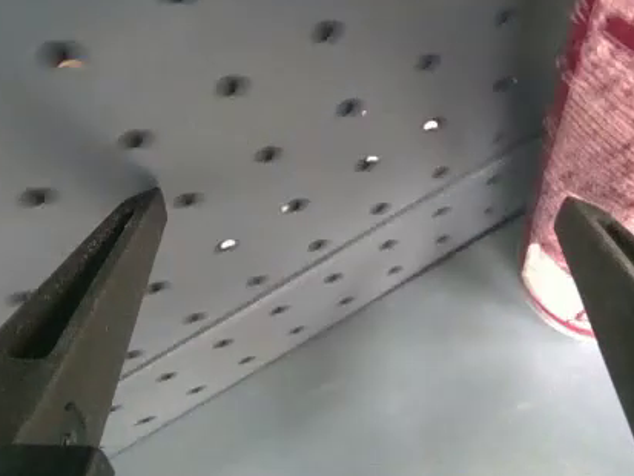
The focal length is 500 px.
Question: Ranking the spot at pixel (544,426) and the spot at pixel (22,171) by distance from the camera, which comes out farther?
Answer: The spot at pixel (544,426)

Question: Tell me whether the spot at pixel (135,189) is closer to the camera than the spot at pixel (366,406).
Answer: Yep

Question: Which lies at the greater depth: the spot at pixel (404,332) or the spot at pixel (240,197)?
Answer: The spot at pixel (404,332)

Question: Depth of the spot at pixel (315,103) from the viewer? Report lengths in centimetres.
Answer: 13.2 centimetres

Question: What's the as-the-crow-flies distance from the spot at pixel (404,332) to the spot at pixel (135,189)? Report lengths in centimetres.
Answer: 13.9 centimetres

